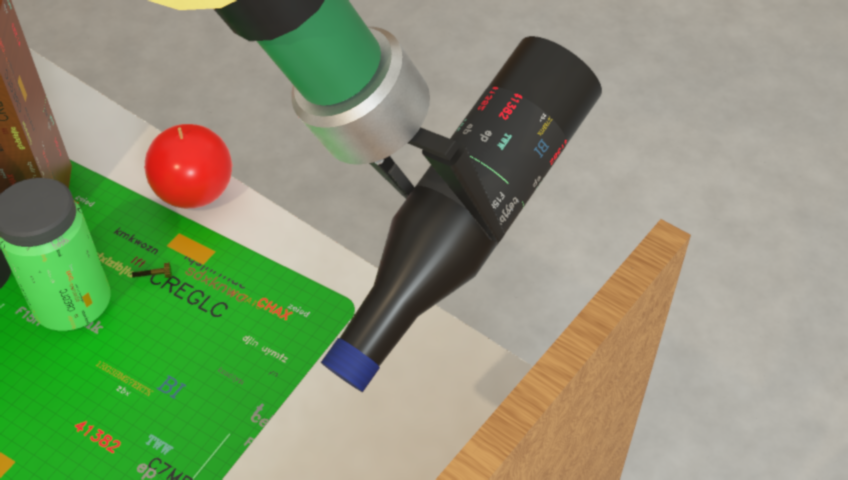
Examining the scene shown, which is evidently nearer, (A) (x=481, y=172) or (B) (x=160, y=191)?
(A) (x=481, y=172)

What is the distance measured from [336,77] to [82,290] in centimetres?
37.5

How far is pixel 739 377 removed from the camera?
1510 millimetres

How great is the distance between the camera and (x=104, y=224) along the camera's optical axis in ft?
2.90

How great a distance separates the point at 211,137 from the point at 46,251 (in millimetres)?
179

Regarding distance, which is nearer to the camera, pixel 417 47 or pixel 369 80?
pixel 369 80

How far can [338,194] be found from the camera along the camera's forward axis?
174.0 centimetres

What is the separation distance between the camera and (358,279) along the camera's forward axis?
0.85 m

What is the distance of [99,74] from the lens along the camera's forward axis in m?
1.93

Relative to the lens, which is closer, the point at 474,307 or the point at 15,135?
the point at 15,135

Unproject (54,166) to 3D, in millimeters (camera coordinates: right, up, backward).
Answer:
(-302, 60, -870)

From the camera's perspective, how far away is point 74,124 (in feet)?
3.16

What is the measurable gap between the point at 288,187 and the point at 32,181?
3.264 ft

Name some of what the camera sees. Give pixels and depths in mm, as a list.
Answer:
- bolt (155, 272): 841 mm
- jar (52, 254): 744 mm

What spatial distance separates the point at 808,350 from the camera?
5.049 ft

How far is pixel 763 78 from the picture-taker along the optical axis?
192.1 cm

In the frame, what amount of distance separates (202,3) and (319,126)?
10.5 cm

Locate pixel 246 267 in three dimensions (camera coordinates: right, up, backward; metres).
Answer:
(-0.142, -0.022, -0.854)
